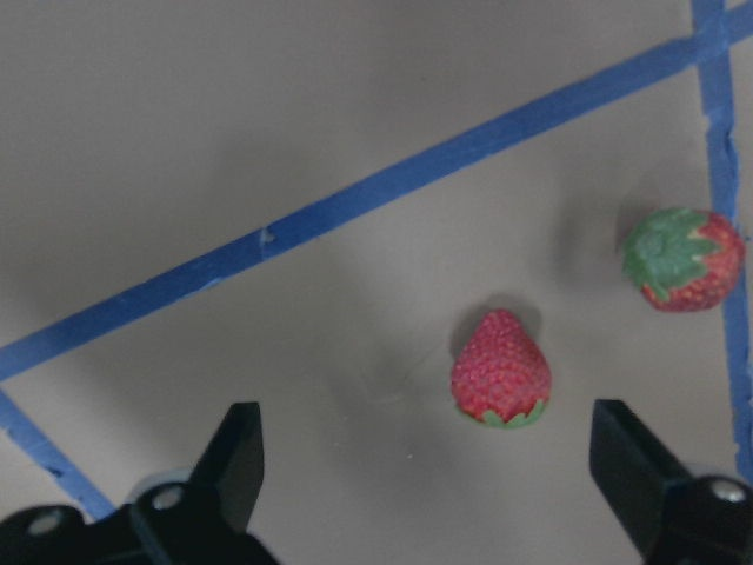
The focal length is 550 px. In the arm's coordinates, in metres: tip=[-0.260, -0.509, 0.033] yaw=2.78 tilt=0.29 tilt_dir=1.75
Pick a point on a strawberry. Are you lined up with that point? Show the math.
Strawberry: pixel (500, 385)
Where the gripper would land: (407, 357)
Error right in the image ≈ 0.024 m
Error up in the image ≈ 0.004 m
Image right, in the arm's axes = (cos(yaw), sin(yaw)) = (cos(2.78), sin(2.78)) = (-0.935, 0.354)
Image up, in the arm's axes = (-sin(yaw), cos(yaw)) = (-0.354, -0.935)
Move = error right * image right + error up * image up = 0.024 * (-0.935, 0.354) + 0.004 * (-0.354, -0.935) = (-0.024, 0.005) m
New position = tip + move = (-0.260, -0.509) + (-0.024, 0.005) = (-0.284, -0.504) m
Distance to move = sqrt((-0.024)^2 + 0.005^2) = 0.025 m
Lined up (within 0.02 m)? 0.025 >= 0.02, so no
